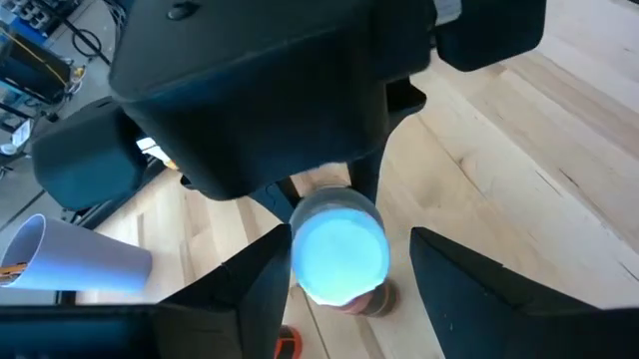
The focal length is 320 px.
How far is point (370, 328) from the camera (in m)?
0.258
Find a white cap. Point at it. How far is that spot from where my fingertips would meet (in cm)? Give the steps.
Where the fingertips would meet: pixel (352, 238), depth ≈ 11.0 cm
White cap: pixel (340, 243), depth ≈ 8.4 cm
Forward = object depth − fingertip depth = 8.4 − 11.0 = -2.6 cm
Right of the fingertips ≈ -0.5 cm
Down from the fingertips ≈ -0.3 cm
Distance = √(forward² + right² + down²) = √((-2.6)² + (-0.5)² + (-0.3)²) = 2.7 cm
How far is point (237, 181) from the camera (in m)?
0.066
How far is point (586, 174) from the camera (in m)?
0.227
